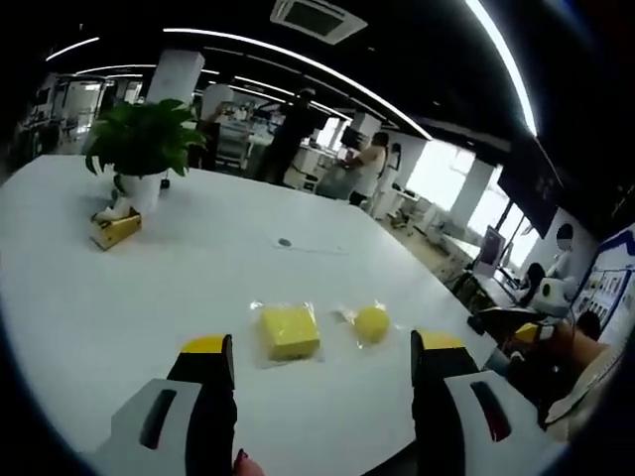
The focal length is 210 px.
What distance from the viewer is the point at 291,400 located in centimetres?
23.9

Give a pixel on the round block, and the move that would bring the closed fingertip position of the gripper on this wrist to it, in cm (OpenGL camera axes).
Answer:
[372,323], offset (11.0, -13.1, -28.5)

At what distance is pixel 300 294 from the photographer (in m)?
0.46

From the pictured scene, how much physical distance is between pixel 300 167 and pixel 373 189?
12.270ft

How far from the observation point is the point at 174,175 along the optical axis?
73.5cm

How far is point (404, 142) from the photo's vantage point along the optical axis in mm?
5722

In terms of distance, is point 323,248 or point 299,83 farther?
point 299,83

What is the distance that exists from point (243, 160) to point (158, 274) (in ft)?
10.11

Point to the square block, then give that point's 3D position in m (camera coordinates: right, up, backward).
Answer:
[290, 332], at (-0.051, -0.152, -0.311)

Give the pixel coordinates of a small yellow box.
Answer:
(116,230)

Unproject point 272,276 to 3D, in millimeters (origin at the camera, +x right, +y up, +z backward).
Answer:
(-116, -90, -480)

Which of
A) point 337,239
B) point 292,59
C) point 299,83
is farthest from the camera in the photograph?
point 299,83

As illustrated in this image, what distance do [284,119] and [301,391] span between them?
298.8 centimetres

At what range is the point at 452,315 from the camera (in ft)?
2.05

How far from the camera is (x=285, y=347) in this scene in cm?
29.1

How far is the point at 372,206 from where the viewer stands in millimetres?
3786

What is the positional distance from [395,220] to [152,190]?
15.916ft

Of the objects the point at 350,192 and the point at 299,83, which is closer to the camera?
the point at 350,192

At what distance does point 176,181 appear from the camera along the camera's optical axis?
27.16 inches

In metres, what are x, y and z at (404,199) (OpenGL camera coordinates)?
(2.037, 0.945, -4.840)

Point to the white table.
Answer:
[119,307]

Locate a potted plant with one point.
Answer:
(145, 149)
